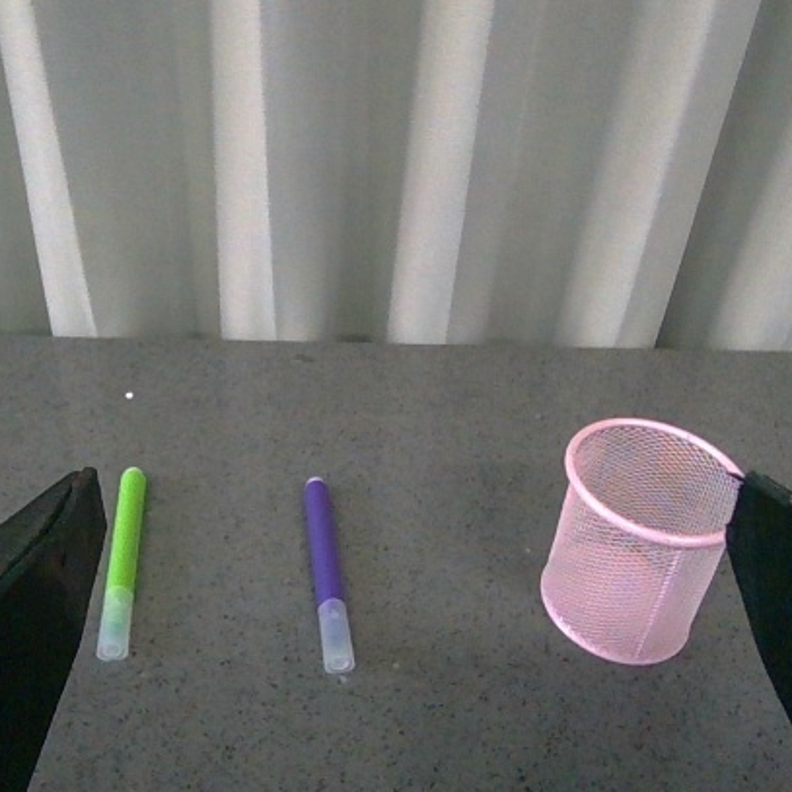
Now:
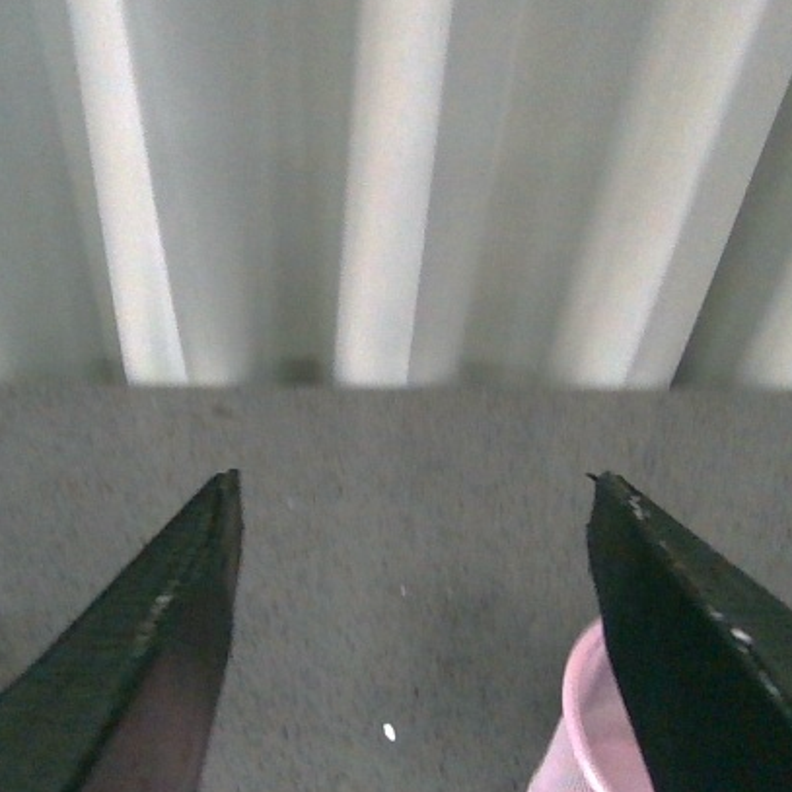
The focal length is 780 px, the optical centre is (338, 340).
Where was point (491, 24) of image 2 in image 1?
[513, 62]
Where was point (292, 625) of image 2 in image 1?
[374, 487]
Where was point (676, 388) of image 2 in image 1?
[658, 347]
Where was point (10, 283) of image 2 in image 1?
[142, 257]
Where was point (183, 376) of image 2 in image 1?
[273, 332]
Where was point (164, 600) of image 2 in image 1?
on the gripper
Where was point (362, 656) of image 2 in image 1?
[427, 505]
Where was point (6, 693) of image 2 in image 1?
on the gripper
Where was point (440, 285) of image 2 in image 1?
[474, 259]
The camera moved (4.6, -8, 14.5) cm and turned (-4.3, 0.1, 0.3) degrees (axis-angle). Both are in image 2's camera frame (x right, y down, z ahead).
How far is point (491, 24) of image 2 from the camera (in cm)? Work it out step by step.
In image 1: (513, 62)
Lens distortion: small
Corrected for the turn = (513, 62) rotated by (4.3, -0.1, -0.3) degrees = (515, -7)
Disparity in y = -7 - 24 = -31 px
Pixels from centre = -7 - 340 = -347 px
Depth = (focal length × move down - pixels from centre × move ahead) / disparity = (780 × (-8) - (-347) × 14.5) / (-31) = (-6240 - (-5031.5)) / (-31) = -1208.5 / (-31) = 39.0 cm
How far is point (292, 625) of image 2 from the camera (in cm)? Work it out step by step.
In image 1: (374, 487)
Lens distortion: small
Corrected for the turn = (374, 487) rotated by (4.3, -0.1, -0.3) degrees = (373, 427)
Disparity in y = 427 - 625 = -198 px
Pixels from centre = 427 - 340 = 87 px
Depth = (focal length × move down - pixels from centre × move ahead) / disparity = (780 × (-8) - 87 × 14.5) / (-198) = (-6240 - 1261.5) / (-198) = -7501.5 / (-198) = 37.9 cm
